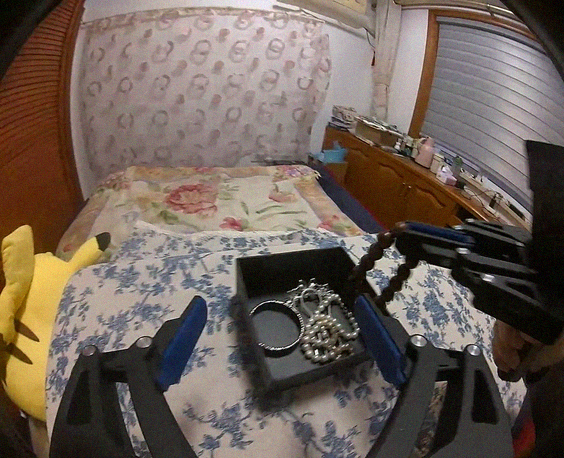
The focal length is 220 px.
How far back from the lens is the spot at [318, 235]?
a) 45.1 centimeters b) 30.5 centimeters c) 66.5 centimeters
c) 66.5 centimeters
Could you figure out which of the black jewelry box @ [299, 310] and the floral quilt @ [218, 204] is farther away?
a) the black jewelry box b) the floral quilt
b) the floral quilt
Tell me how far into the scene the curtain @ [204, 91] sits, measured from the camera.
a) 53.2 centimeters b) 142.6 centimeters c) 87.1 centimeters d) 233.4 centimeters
b) 142.6 centimeters
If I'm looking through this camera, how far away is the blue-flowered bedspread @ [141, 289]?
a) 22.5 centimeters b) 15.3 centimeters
a) 22.5 centimeters
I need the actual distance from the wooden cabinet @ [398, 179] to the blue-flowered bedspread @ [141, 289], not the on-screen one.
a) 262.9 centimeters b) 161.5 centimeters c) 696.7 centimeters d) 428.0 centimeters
b) 161.5 centimeters
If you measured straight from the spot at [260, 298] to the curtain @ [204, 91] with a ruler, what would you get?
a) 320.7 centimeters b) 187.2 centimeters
b) 187.2 centimeters
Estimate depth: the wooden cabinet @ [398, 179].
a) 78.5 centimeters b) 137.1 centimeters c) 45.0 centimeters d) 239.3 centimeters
b) 137.1 centimeters
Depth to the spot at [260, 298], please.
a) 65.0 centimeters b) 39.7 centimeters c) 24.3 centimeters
c) 24.3 centimeters
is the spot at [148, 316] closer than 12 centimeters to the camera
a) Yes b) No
b) No
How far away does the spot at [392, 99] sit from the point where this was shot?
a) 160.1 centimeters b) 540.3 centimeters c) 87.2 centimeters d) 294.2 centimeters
a) 160.1 centimeters
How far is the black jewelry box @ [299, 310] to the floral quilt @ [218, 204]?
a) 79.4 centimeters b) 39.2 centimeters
a) 79.4 centimeters
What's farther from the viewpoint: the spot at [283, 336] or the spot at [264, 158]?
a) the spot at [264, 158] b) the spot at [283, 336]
a) the spot at [264, 158]
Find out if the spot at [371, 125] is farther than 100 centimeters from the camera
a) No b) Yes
b) Yes
